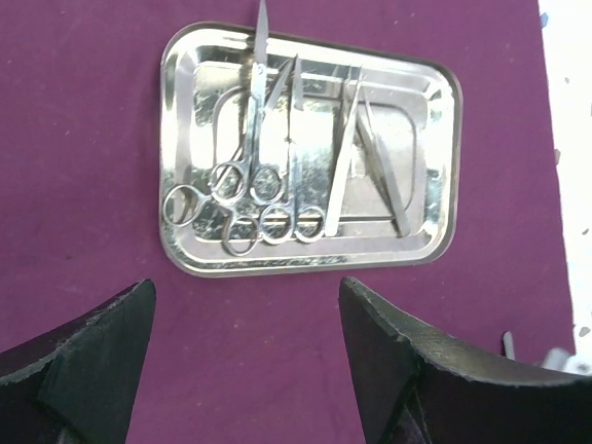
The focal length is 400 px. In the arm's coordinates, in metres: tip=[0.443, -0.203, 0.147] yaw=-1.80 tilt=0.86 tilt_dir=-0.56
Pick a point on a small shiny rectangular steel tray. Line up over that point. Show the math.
Small shiny rectangular steel tray: at (414, 98)
Spot straight below the gripper: (188, 245)
Gap right in the picture ≈ 0.187 m
Gap up in the picture ≈ 0.115 m
Picture right, in the arm's axes = (cos(yaw), sin(yaw)) = (cos(-1.80), sin(-1.80)) = (-0.227, -0.974)
Picture up, in the arm's axes = (-sin(yaw), cos(yaw)) = (0.974, -0.227)
Move = gap right * picture right + gap up * picture up = 0.187 * (-0.227, -0.974) + 0.115 * (0.974, -0.227) = (0.070, -0.208) m
Goal = tip + move = (0.443, -0.203) + (0.070, -0.208) = (0.513, -0.411) m
Distance to move = sqrt(0.070^2 + (-0.208)^2) = 0.219 m
Already lined up (within 0.02 m)? 0.219 >= 0.02, so no
